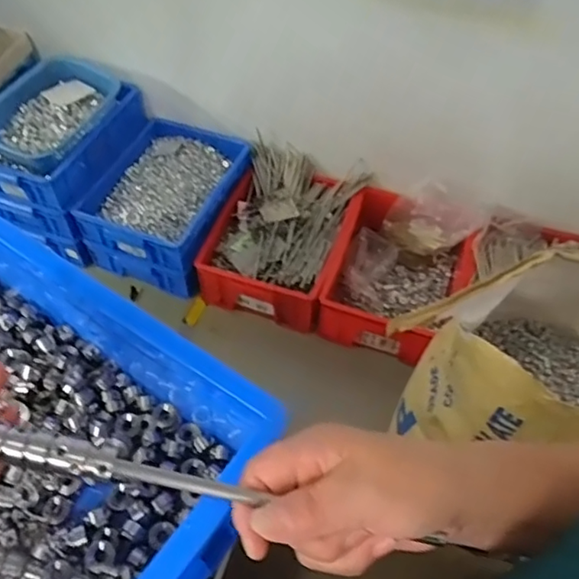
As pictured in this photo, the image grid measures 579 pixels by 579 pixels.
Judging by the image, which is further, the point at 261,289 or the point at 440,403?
the point at 261,289

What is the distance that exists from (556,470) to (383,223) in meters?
1.250

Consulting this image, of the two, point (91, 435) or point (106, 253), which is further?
point (106, 253)

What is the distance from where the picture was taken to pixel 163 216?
1.473 meters

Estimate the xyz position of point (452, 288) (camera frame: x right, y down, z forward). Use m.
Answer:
(0.428, -0.003, 1.543)

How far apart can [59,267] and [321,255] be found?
3.437 ft

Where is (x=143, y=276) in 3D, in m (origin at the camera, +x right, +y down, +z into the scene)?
(-0.387, -0.036, 1.523)

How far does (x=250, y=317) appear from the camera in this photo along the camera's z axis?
1479 millimetres

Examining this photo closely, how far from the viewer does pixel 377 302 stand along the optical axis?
147.5 centimetres

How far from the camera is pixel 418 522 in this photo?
0.965 feet

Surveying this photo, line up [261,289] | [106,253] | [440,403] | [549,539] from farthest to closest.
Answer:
[106,253], [261,289], [440,403], [549,539]

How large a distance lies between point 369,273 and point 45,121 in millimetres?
958

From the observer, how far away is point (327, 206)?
1.542m

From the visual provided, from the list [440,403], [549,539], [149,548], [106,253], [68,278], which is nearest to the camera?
[549,539]

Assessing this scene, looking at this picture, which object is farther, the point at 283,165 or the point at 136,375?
the point at 283,165

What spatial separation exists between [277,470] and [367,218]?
1320mm

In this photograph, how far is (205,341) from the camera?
4.924ft

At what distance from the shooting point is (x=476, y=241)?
1447 millimetres

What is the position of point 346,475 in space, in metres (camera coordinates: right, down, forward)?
(0.028, 0.093, 0.290)

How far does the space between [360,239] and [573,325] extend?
0.654 m

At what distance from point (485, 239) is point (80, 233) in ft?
3.381

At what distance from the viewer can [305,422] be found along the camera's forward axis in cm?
152.6

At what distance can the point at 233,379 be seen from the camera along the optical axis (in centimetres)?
37.7
